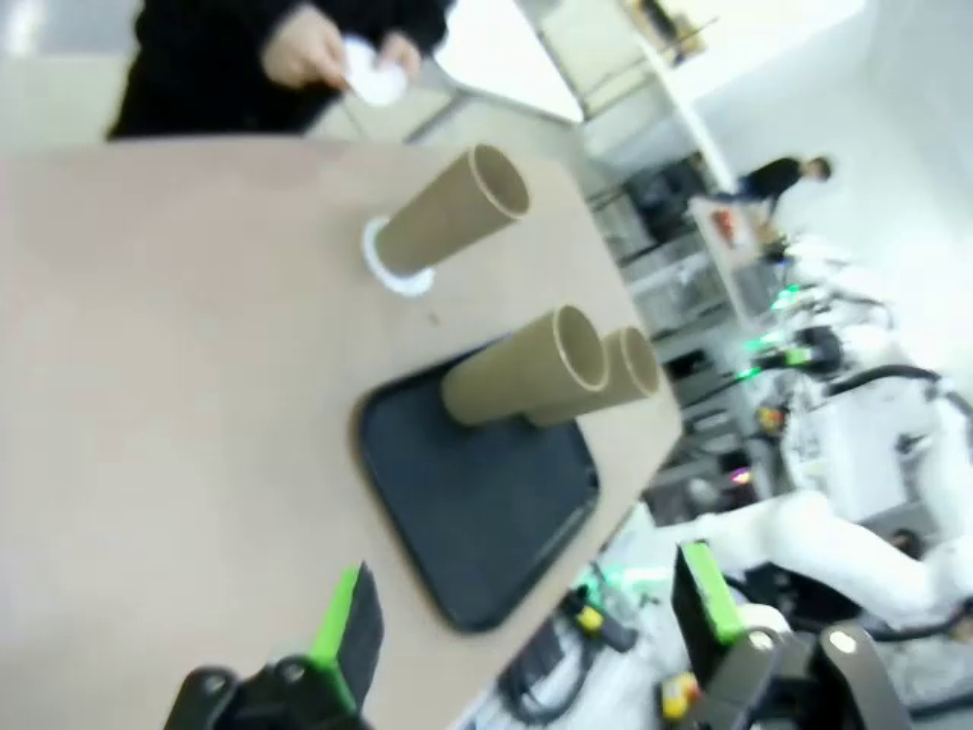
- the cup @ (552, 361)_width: 0.07 meters
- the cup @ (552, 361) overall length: 0.17 meters
